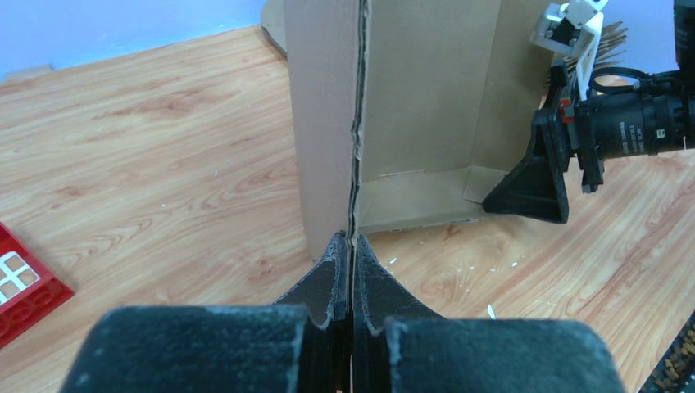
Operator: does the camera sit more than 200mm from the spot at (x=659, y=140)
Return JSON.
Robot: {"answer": true}
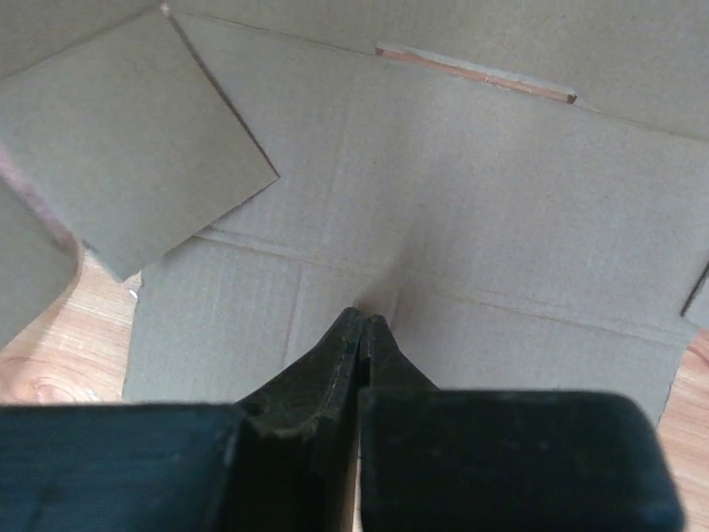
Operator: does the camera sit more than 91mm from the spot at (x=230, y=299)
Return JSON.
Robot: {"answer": true}
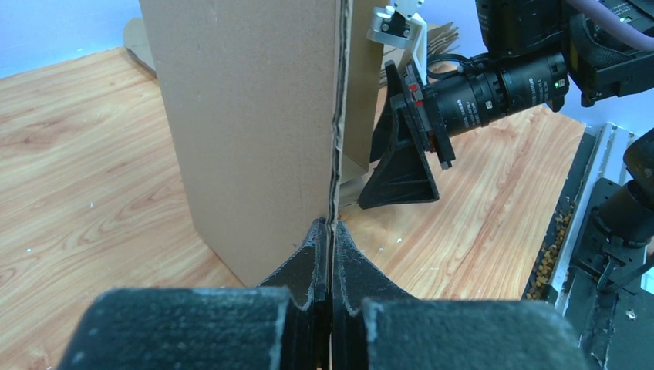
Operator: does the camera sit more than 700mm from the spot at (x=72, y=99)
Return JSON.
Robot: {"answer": false}
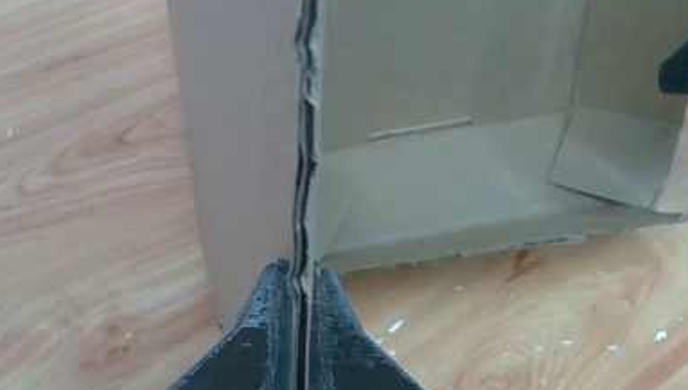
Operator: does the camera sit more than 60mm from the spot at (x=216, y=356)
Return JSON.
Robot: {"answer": true}
